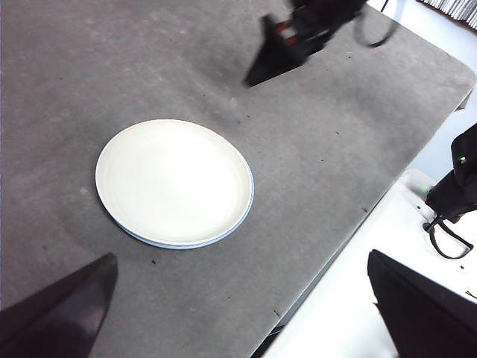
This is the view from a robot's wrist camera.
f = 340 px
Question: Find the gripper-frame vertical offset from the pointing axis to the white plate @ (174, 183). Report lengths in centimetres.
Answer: 10.0 down

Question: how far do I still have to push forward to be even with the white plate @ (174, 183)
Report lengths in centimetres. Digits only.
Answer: 33.7

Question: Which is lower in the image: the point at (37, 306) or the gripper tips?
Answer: the point at (37, 306)

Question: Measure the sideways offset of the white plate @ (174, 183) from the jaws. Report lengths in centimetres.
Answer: 9.8 to the left

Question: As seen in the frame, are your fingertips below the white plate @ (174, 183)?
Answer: yes

